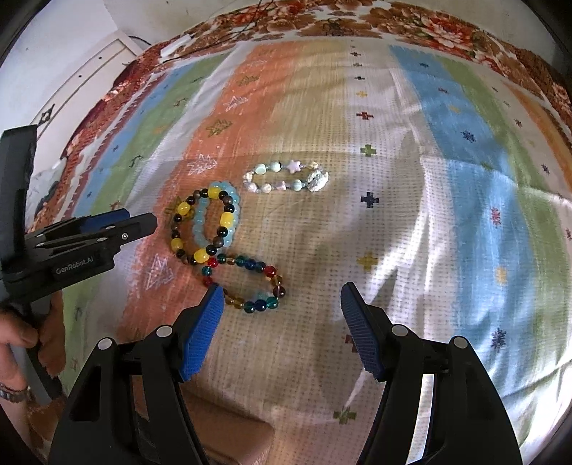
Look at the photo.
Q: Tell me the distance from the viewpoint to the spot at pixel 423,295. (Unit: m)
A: The depth is 0.141 m.
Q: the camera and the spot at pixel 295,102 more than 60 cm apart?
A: No.
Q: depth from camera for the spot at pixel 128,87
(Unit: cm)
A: Roughly 52.8 cm from the viewpoint.
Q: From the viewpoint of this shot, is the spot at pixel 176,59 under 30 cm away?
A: No.
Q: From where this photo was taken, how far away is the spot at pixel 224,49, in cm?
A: The spot at pixel 224,49 sits about 45.2 cm away.
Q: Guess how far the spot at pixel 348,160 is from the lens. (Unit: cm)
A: It's roughly 20.2 cm from the lens.
